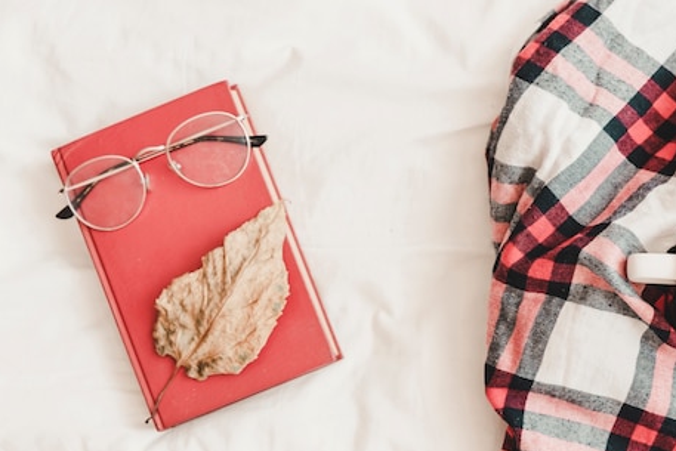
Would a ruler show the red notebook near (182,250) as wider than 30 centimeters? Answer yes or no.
no
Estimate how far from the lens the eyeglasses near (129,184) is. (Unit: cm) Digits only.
77.3
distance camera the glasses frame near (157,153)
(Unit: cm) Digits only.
77.4
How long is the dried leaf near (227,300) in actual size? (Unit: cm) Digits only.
15.0
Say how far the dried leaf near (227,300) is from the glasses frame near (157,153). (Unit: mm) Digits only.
108
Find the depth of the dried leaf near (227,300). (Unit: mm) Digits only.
749
